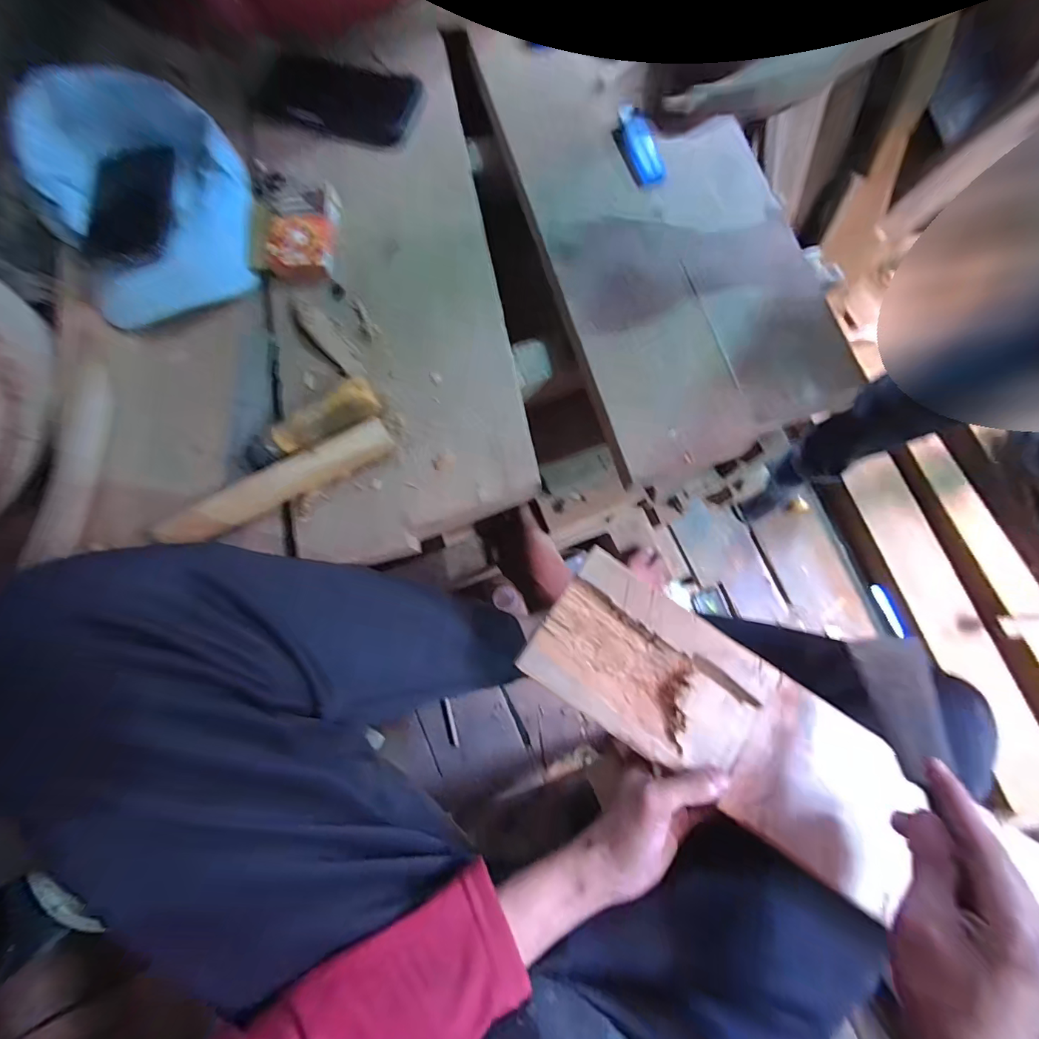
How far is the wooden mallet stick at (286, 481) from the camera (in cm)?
37.6
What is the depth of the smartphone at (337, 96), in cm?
45.9
